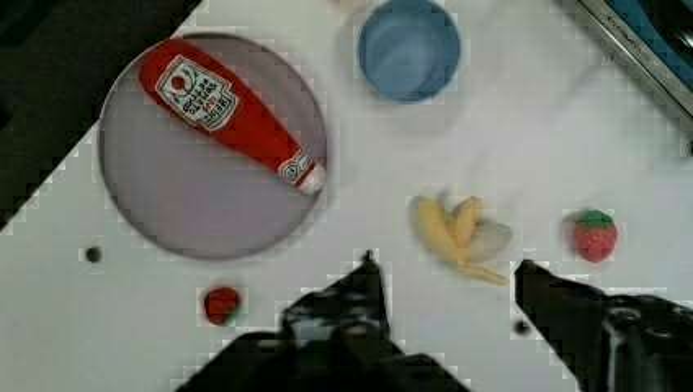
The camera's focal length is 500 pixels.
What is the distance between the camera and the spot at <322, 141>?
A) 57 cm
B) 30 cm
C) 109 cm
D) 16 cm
A
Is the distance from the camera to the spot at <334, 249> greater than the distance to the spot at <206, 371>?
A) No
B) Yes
B
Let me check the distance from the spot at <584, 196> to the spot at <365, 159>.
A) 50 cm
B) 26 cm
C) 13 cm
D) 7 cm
B
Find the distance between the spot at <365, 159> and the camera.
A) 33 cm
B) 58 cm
B
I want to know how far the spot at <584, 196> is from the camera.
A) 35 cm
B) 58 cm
B
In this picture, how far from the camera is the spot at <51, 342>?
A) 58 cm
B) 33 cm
A
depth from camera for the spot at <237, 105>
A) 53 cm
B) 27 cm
A
